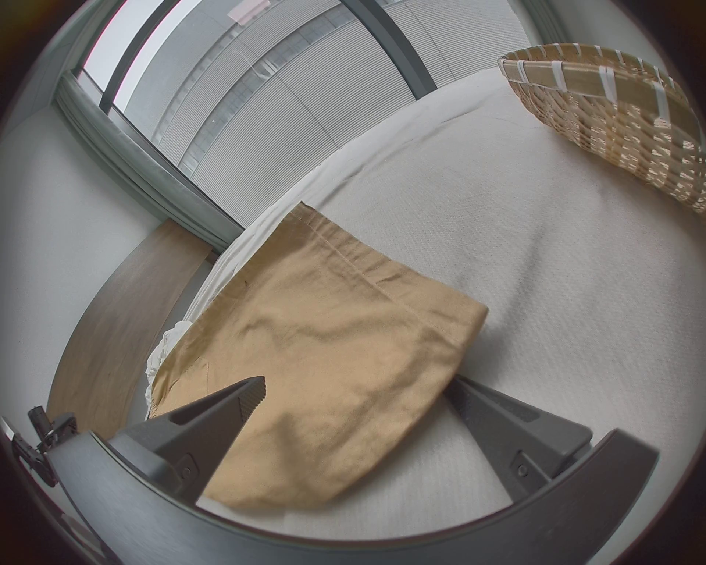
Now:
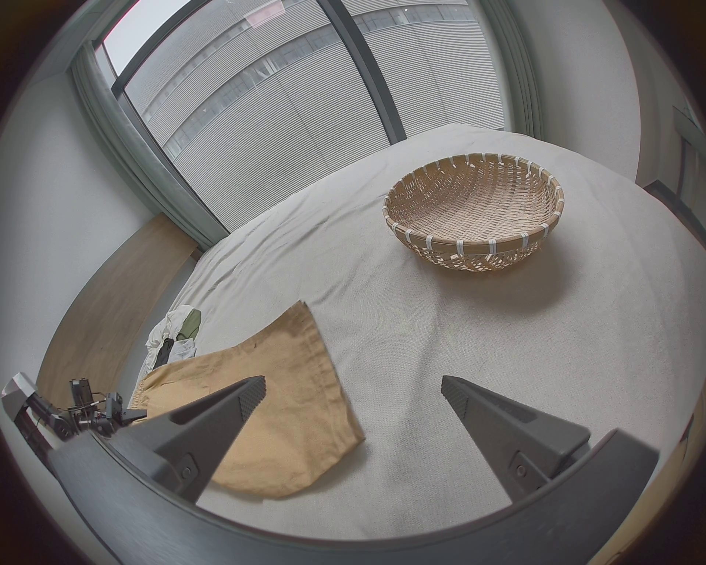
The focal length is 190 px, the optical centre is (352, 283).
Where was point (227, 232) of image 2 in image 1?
[242, 229]
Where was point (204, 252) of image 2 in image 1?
[220, 254]
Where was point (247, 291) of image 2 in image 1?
hidden
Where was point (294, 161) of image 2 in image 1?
[307, 135]
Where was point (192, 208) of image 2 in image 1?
[199, 207]
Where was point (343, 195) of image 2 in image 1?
[378, 143]
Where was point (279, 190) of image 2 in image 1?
[294, 172]
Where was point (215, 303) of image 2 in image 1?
hidden
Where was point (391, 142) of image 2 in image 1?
[419, 98]
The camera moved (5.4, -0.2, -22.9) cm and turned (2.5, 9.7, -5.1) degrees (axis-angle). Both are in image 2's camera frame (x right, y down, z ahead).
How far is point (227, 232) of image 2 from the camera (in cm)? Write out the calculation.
In image 1: (242, 229)
Lens distortion: too large to triangulate
Depth ≈ 126.9 cm
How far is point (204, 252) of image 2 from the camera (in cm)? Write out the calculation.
In image 1: (220, 254)
Lens distortion: too large to triangulate
Depth ≈ 121.2 cm
